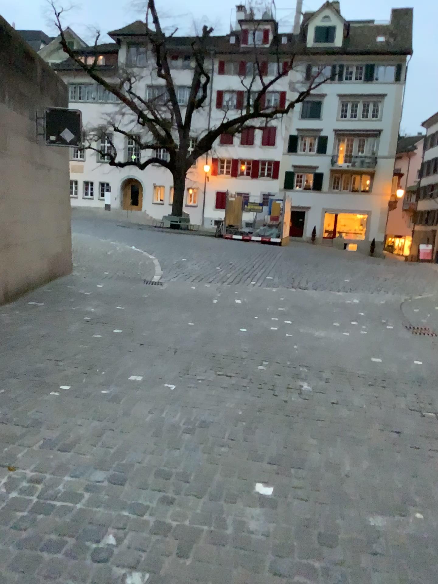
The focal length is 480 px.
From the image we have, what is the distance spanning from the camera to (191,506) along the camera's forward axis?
225 centimetres

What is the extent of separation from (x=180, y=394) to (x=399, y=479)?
163cm

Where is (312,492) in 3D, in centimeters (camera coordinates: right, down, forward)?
(49, 106, 247)

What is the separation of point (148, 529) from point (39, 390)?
1732 millimetres

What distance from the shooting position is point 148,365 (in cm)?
425

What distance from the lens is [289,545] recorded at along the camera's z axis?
2.05 m

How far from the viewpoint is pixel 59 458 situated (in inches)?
99.1

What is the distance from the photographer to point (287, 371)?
14.8 feet

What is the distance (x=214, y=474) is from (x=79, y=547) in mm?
835

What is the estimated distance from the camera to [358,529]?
221cm

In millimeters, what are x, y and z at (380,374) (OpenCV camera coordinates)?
(1592, 866, 4707)

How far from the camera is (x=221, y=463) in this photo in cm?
267

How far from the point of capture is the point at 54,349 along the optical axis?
441 centimetres

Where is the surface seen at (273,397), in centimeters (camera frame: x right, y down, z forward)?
(44, 88, 382)

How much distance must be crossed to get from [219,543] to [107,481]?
0.66 meters

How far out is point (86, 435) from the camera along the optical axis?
2.81 m

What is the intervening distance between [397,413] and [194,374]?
1.67 meters
